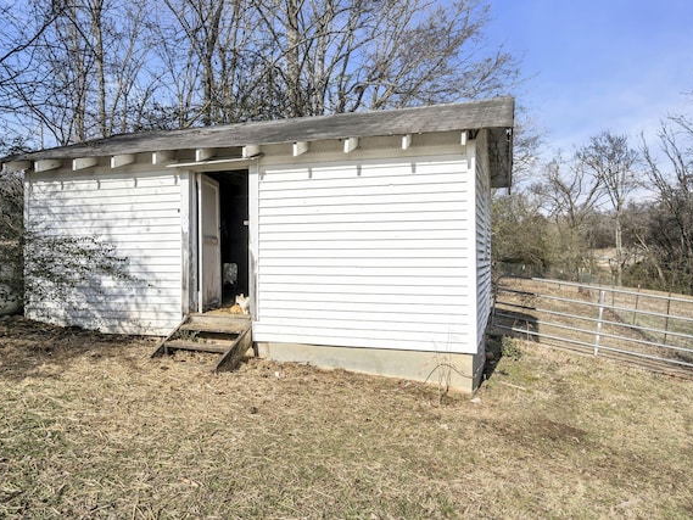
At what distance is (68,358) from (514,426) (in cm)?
528

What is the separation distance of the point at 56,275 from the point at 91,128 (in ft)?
33.2

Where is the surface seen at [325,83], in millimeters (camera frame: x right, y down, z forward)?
(-779, -6750, 15125)

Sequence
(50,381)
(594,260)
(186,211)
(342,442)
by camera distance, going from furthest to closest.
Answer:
(594,260) → (186,211) → (50,381) → (342,442)

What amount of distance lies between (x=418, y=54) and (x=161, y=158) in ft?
39.5

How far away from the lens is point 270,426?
3552mm

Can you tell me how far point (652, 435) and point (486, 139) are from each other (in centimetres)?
400

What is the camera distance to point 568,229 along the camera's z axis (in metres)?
23.9

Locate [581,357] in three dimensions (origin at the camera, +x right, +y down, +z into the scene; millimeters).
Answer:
(3816, 1581, 6317)

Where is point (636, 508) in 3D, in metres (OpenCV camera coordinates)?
(1.97, 1.69, 2.64)

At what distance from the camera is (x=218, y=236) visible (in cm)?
652

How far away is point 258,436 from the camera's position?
3.35 meters

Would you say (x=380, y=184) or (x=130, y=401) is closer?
(x=130, y=401)

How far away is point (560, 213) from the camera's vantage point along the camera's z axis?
100ft

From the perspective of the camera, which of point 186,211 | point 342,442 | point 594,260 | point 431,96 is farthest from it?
point 594,260

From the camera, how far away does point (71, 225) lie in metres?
6.17

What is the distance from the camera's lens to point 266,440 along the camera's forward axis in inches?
130

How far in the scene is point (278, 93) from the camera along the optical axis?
45.4 feet

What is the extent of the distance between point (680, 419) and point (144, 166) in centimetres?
750

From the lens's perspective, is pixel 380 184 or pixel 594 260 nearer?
pixel 380 184

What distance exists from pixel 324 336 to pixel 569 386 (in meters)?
3.28

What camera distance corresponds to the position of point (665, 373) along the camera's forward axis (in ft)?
18.9

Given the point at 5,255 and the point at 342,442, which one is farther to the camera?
the point at 5,255
